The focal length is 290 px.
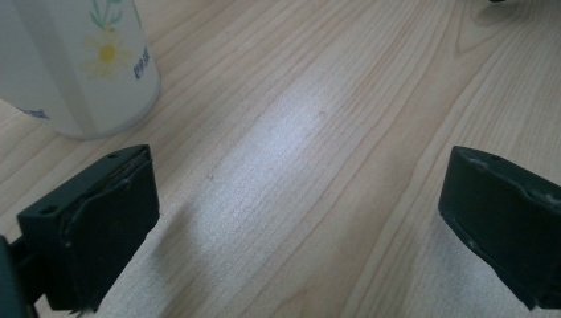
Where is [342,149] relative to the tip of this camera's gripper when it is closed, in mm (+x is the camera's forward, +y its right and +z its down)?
(9, 16, -6)

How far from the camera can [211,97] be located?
0.436 ft

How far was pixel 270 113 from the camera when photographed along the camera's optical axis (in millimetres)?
129

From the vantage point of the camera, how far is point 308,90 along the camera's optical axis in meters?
0.135

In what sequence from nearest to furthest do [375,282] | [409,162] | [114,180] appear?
1. [114,180]
2. [375,282]
3. [409,162]

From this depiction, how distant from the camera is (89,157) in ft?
0.386

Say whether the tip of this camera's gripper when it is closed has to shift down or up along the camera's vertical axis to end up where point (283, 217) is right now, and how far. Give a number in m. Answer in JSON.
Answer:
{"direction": "down", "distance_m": 0.020}

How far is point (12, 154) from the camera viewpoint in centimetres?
11.8

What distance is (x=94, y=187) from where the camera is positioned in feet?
0.207

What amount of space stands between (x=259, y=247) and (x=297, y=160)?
0.122 feet

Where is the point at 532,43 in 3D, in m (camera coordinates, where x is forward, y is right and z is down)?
(0.154, 0.136, -0.063)

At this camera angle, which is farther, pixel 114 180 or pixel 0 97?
pixel 0 97

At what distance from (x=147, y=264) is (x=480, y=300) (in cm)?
11.2

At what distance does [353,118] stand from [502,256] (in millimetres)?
75

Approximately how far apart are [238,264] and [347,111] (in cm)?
7.9

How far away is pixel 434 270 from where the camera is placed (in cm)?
9.8

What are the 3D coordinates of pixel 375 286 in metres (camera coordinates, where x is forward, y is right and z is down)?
(0.095, 0.031, 0.042)

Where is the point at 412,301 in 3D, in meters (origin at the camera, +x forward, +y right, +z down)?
(0.093, 0.043, 0.046)

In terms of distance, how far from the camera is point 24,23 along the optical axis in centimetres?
7.4

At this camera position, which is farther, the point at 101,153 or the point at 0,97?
the point at 101,153

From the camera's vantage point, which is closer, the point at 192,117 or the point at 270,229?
the point at 270,229

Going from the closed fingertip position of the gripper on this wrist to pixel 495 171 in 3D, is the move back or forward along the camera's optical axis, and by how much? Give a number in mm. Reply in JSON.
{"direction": "back", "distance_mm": 42}

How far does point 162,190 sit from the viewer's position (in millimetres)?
111

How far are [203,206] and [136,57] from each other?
6.2 centimetres

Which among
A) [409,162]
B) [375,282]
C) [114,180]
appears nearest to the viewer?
[114,180]

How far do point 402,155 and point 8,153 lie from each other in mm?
164

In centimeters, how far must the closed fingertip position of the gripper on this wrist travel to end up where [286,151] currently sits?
1.2
